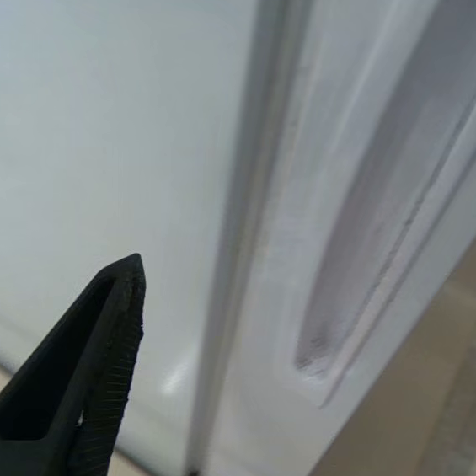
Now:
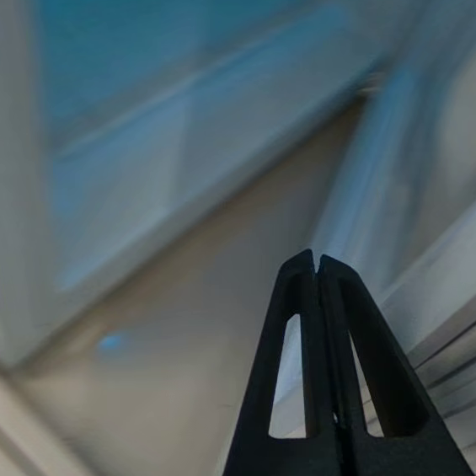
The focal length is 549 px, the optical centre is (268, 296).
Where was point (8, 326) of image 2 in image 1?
[179, 443]
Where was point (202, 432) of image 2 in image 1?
out of view
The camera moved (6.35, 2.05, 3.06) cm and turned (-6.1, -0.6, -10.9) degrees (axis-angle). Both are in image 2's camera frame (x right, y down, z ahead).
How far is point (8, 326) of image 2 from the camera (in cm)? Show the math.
Match in image 1: (179, 443)
Lens distortion: small
Corrected for the turn = (179, 443) rotated by (6.1, 0.6, 10.9) degrees = (167, 364)
Disparity in x = 167 - 8 = 159 px
Pixels from centre = 167 - 268 = -101 px
Depth = (focal length * move right - pixels from centre * move ahead) / disparity = (549 * 6.35 - (-101) * 3.06) / 159 = (3486.15 - (-309.06)) / 159 = 3795.21 / 159 = 23.9 cm
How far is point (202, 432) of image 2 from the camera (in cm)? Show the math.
Match in image 1: out of view, so can't triangulate
Depth ~ 30.4 cm
